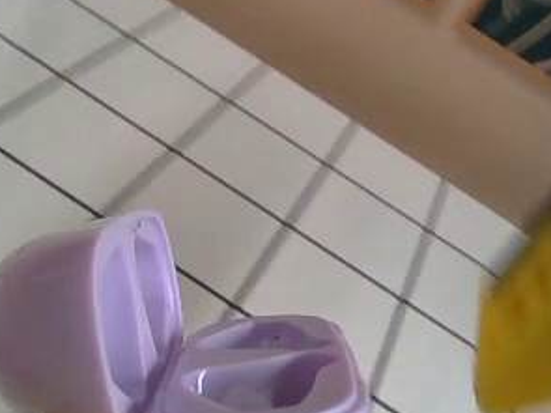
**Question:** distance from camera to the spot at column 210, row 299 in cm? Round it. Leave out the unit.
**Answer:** 45

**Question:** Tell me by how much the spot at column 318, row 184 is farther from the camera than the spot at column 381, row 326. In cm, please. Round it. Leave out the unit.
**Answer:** 9

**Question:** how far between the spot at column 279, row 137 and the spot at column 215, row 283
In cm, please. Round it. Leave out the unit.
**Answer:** 19

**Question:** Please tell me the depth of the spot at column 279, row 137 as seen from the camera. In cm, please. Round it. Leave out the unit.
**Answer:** 62

